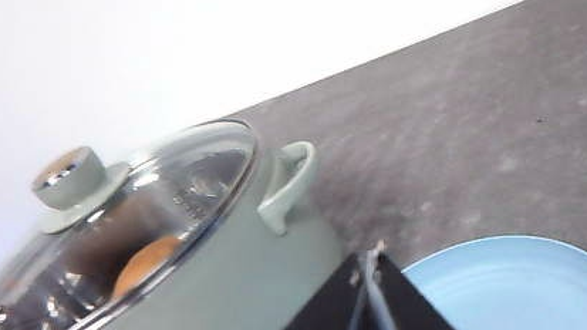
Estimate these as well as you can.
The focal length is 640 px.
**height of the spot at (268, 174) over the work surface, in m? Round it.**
0.12 m

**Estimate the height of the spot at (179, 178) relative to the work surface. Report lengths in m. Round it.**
0.12 m

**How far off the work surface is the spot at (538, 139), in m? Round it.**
0.00 m

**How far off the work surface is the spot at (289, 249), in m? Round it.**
0.08 m

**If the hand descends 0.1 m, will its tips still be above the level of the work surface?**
Yep

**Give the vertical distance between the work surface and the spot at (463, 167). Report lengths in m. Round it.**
0.00 m

